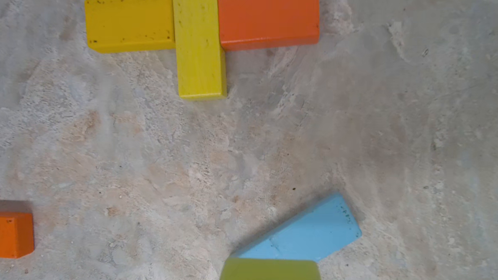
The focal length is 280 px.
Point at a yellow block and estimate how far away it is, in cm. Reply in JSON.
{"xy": [130, 22], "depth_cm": 18.3}
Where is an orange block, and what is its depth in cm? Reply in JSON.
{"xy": [268, 15], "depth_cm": 17.1}
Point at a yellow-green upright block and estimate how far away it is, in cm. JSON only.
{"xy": [198, 17], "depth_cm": 17.7}
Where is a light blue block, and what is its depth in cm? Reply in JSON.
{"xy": [306, 234], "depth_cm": 17.9}
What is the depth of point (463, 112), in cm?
17.5
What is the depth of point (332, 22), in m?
0.181
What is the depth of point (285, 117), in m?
0.189
